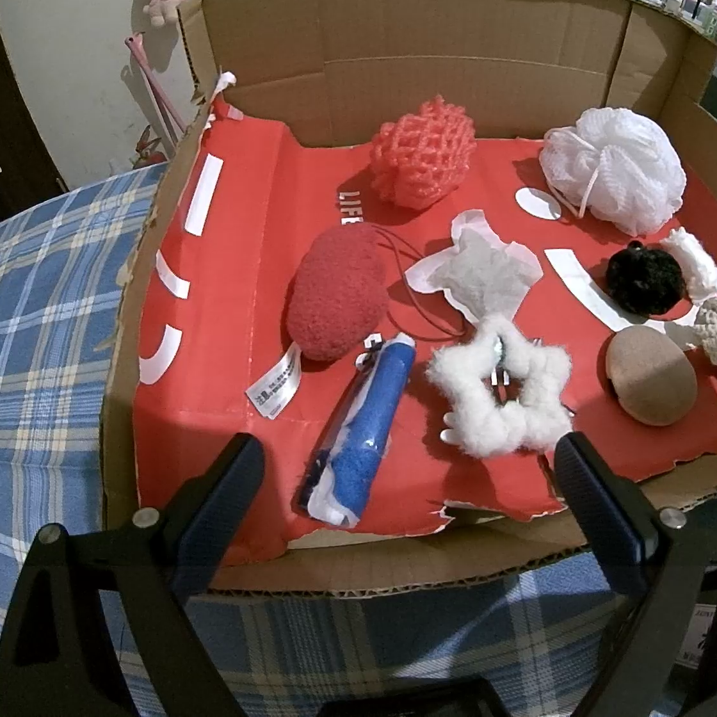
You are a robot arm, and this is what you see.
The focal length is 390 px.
<question>Someone wants to drag the blue roll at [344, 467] to the black scrunchie. Do they drag it right or left in the picture?</question>
<answer>Right</answer>
<question>Which way must the black scrunchie move to reach the red sponge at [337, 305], left or right?</question>
<answer>Left</answer>
<question>Measured against the box at [334, 48], does the black scrunchie sit left or right in the frame?</question>
<answer>Right</answer>
<question>The box at [334, 48] is the goal: which vertical direction on screen gets the blue roll there?</question>
<answer>Up</answer>
<question>When the blue roll is moved to the red sponge, is the motion up or down in the image?</question>
<answer>Up</answer>
<question>Toward the black scrunchie in the image: is the blue roll moved up or down?</question>
<answer>Up</answer>
<question>Hey, quick question: would the red sponge be too wide for the gripper if the fingers open to 2 cm?</question>
<answer>Yes</answer>
<question>If the box at [334, 48] is the reference, is the blue roll closer to the camera or farther away?</question>
<answer>Closer</answer>
